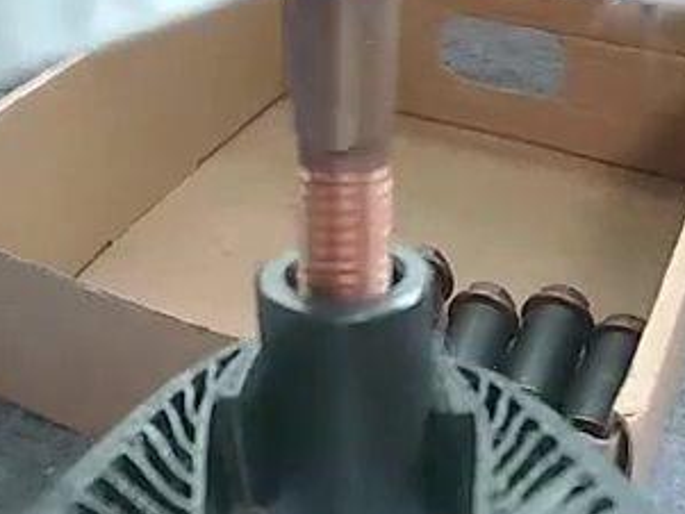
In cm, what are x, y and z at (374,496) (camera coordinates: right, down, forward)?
(0.4, 2.6, 11.4)

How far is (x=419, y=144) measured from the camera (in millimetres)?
382

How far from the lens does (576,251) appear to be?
0.327 metres

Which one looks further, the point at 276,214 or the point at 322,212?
the point at 276,214

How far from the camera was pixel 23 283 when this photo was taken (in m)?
0.248

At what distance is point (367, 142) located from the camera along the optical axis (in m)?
0.099

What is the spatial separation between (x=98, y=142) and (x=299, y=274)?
0.730 ft

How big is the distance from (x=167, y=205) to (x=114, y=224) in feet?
0.072

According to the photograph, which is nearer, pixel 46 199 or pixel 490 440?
pixel 490 440

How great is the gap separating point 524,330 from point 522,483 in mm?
185

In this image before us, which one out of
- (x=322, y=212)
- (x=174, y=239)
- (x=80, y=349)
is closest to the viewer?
(x=322, y=212)

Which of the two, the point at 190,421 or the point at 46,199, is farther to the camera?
the point at 46,199

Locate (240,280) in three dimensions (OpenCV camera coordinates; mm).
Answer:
(-31, 7, 325)

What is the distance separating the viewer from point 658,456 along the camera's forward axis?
261 millimetres

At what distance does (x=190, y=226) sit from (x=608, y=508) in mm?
264

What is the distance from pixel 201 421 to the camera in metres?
0.111

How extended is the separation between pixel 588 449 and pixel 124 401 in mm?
175

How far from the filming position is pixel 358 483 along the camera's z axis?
0.113 metres

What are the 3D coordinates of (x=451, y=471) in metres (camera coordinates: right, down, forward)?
(0.012, 0.024, 0.114)

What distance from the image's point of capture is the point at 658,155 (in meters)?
0.355

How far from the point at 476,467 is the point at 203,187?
269 millimetres

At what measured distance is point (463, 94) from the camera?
38.9cm

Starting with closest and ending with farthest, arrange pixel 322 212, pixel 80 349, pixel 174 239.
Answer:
pixel 322 212
pixel 80 349
pixel 174 239
